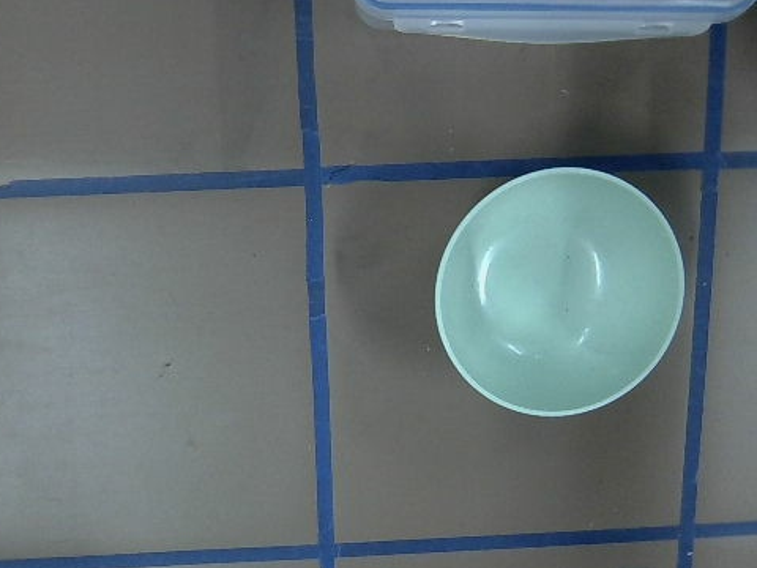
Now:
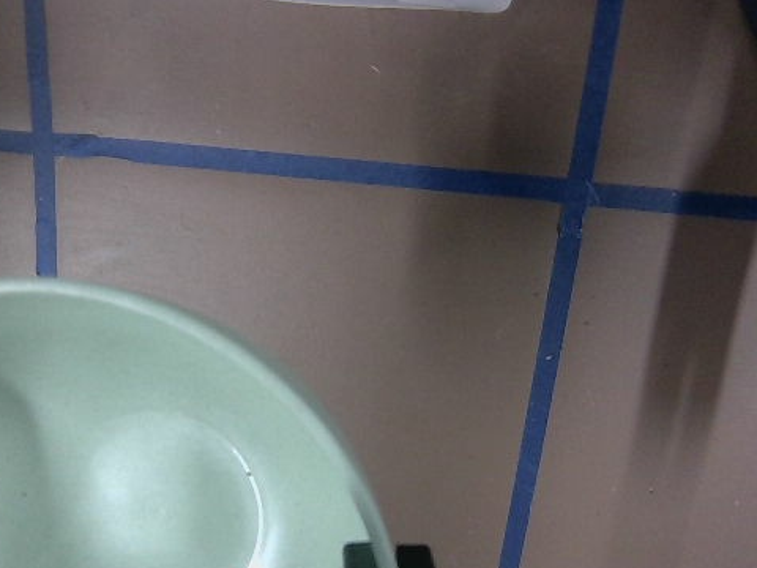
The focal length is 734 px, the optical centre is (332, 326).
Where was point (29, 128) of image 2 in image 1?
[301, 166]
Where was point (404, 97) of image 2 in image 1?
[586, 109]
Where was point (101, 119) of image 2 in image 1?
[360, 152]
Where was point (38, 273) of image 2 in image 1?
[308, 280]
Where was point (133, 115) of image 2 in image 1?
[385, 146]
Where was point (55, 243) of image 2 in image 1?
[323, 254]
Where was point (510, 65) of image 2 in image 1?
[657, 79]
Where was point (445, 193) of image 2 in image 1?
[621, 173]
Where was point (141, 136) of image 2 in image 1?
[391, 161]
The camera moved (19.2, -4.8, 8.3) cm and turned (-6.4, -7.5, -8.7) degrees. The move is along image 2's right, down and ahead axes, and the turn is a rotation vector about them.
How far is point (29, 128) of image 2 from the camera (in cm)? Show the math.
In image 1: (301, 166)
Lens distortion: small
Corrected for the turn = (301, 166) rotated by (6.4, 7.5, 8.7) degrees = (429, 81)
Disparity in x = 429 - 29 = 400 px
Pixels from centre = 429 - 332 = 97 px
Depth = (focal length · move right - pixels from centre · move ahead) / disparity = (734 · 19.2 - 97 · 8.3) / 400 = (14092.8 - 805.1) / 400 = 13287.7 / 400 = 33.2 cm
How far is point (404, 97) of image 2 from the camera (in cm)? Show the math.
In image 1: (586, 109)
Lens distortion: small
Corrected for the turn = (586, 109) rotated by (6.4, 7.5, 8.7) degrees = (752, 54)
Disparity in x = 752 - 404 = 348 px
Pixels from centre = 752 - 332 = 420 px
Depth = (focal length · move right - pixels from centre · move ahead) / disparity = (734 · 19.2 - 420 · 8.3) / 348 = (14092.8 - 3486) / 348 = 10606.8 / 348 = 30.5 cm
